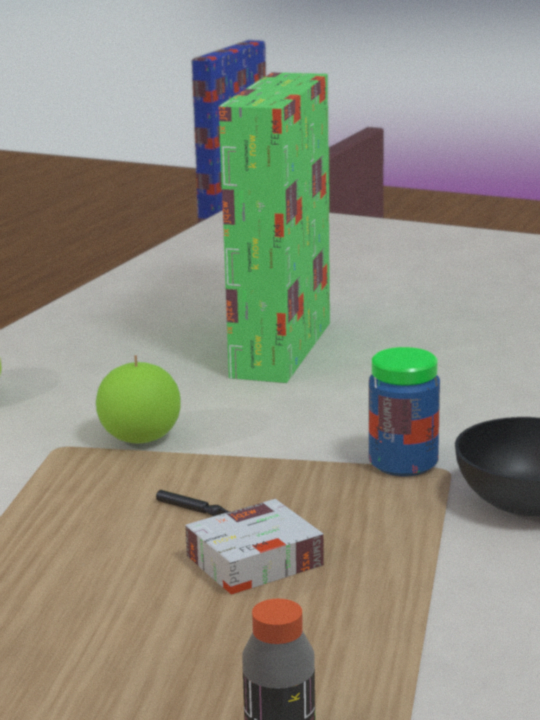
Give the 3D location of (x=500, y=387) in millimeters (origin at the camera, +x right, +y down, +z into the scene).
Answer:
(226, 27, 1440)

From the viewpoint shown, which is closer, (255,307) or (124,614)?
(124,614)

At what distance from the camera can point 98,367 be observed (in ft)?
4.98

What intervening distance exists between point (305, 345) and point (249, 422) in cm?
17.5

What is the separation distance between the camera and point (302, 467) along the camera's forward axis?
1.28 meters

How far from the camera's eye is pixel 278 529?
110.9cm

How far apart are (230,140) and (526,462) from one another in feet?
1.36

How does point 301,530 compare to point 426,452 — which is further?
point 426,452

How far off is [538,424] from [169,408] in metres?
0.32

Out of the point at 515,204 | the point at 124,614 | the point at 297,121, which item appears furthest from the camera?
the point at 515,204

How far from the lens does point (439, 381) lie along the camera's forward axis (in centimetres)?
124.2

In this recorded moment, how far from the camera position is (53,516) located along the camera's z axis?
120.1 cm

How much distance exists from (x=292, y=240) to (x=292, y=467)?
26.8 cm

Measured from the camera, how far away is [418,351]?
1254 millimetres

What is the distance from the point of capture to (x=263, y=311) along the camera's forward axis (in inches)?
56.77

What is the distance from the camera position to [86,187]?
6.00 m

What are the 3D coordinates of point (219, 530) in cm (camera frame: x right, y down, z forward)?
(-3.8, 12.9, 111.1)

